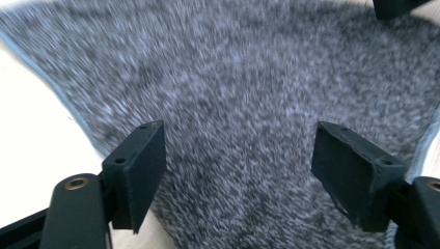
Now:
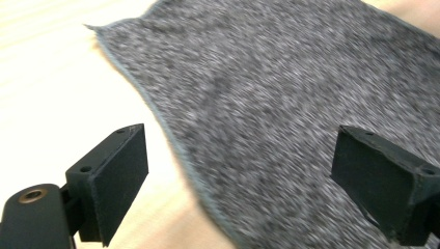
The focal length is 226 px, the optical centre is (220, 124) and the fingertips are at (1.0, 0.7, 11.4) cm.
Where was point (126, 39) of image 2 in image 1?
[35, 26]
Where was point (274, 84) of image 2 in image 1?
[211, 73]
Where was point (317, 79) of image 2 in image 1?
[258, 65]
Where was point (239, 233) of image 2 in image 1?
out of view
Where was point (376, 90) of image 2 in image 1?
[319, 75]
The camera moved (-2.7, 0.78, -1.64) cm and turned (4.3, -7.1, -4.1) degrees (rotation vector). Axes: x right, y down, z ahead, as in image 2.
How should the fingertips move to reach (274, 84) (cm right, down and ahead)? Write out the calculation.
Same point in image 1: (211, 73)
Lens distortion: small
Without the rotation = (211, 73) rotated by (-4.3, 7.1, 4.1) degrees = (242, 91)
Disparity in x = 242 - 274 = -32 px
Pixels from centre = 242 - 220 = 22 px
Depth = (focal length * move right - pixels from centre * move ahead) / disparity = (226 * (-2.7) - 22 * (-1.64)) / (-32) = (-610.2 - (-36.08)) / (-32) = -574.12 / (-32) = 17.9 cm
Right of the camera = (x - centre x) * depth / focal length = (274 - 220) * 17.9 / 226 = 4.3 cm
Down from the camera = (y - centre y) * depth / focal length = (84 - 124) * 17.9 / 226 = -3.2 cm
From the fingertips = (right, down, depth) - fingertips = (4.3, -3.2, 17.9) - (1.0, 0.7, 11.4) = (3.3, -3.9, 6.5) cm
Is that point where the fingertips would close? no
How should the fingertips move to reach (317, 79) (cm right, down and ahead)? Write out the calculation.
Same point in image 1: (258, 65)
Lens distortion: small
Without the rotation = (258, 65) rotated by (-4.3, 7.1, 4.1) degrees = (290, 85)
Disparity in x = 290 - 317 = -27 px
Pixels from centre = 290 - 220 = 70 px
Depth = (focal length * move right - pixels from centre * move ahead) / disparity = (226 * (-2.7) - 70 * (-1.64)) / (-27) = (-610.2 - (-114.8)) / (-27) = -495.4 / (-27) = 18.3 cm
Right of the camera = (x - centre x) * depth / focal length = (317 - 220) * 18.3 / 226 = 7.9 cm
Down from the camera = (y - centre y) * depth / focal length = (79 - 124) * 18.3 / 226 = -3.6 cm
From the fingertips = (right, down, depth) - fingertips = (7.9, -3.6, 18.3) - (1.0, 0.7, 11.4) = (6.9, -4.3, 6.9) cm
Is that point where the fingertips would close? no
